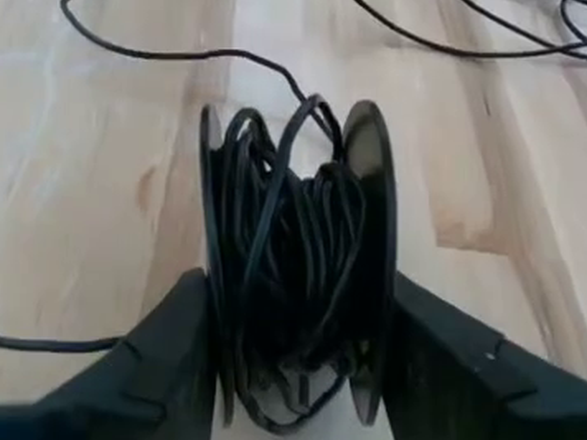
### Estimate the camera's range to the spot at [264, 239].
approximately 10.0cm

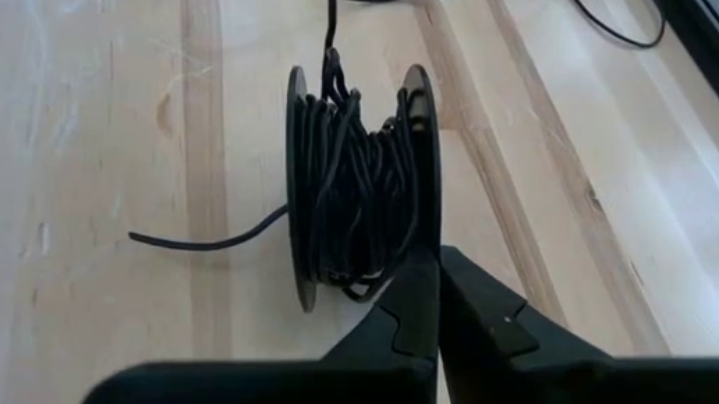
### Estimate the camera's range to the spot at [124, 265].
approximately 14.0cm

